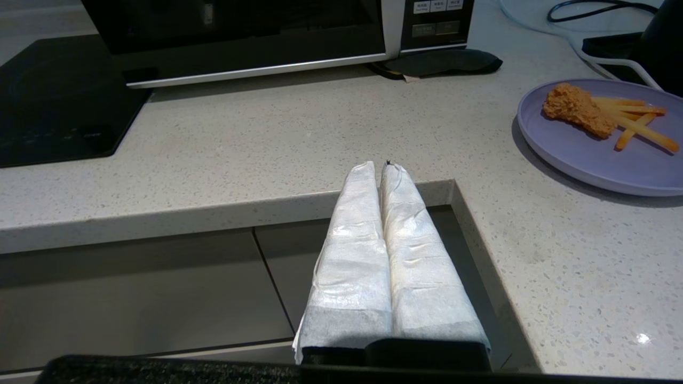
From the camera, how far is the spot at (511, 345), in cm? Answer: 26.0
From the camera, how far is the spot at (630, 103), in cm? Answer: 39.9
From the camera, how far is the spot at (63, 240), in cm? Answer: 35.9
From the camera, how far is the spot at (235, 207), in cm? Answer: 34.6
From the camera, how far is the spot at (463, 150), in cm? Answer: 36.9
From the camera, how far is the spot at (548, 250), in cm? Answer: 28.6
